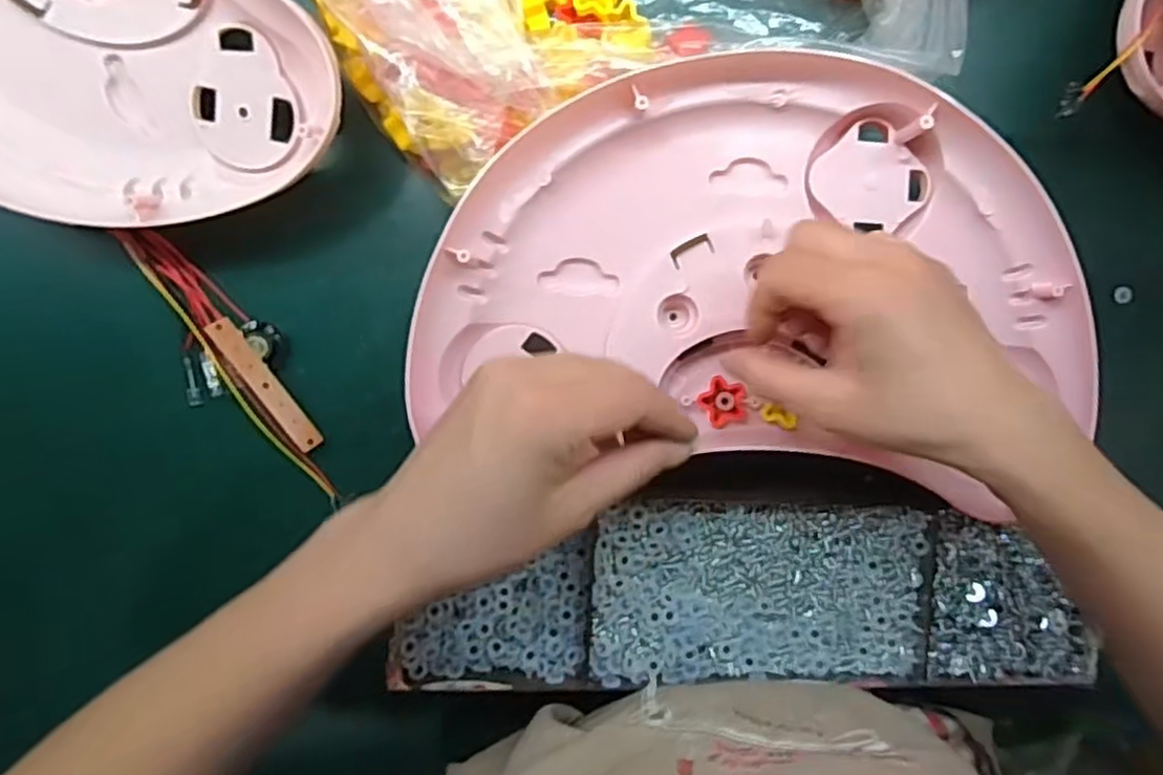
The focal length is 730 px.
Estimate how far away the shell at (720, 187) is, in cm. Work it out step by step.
Edge pixels: (422, 276), (1098, 375)
Real span ≈ 35.2 cm
Apparent span = √((1098 − 422)² + (375 − 276)²) = 683 px
Distance from the camera = focal length × real span / apparent span = 730 × 35.2 / 683 = 37.6 cm
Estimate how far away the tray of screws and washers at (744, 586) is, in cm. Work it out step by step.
Edge pixels: (389, 644), (1090, 635)
Real span ≈ 39.0 cm
Apparent span = √((1090 − 389)² + (644 − 635)²) = 701 px
Distance from the camera = focal length × real span / apparent span = 730 × 39.0 / 701 = 40.6 cm
